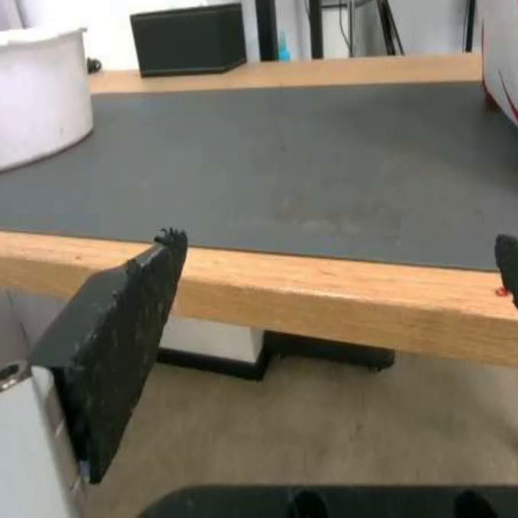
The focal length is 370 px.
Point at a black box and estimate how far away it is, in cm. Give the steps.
Location: (201, 40)
Edge pixels: (135, 47), (243, 36)
Size in the image = √((243 - 135)² + (47 - 36)²) = 109 px
Actual size ≈ 22.4 cm
Depth = focal length · actual size / size in the image = 370 · 22.4 / 109 = 76.0 cm
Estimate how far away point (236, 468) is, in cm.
104.6
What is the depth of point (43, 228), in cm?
30.9
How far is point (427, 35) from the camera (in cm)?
273.8
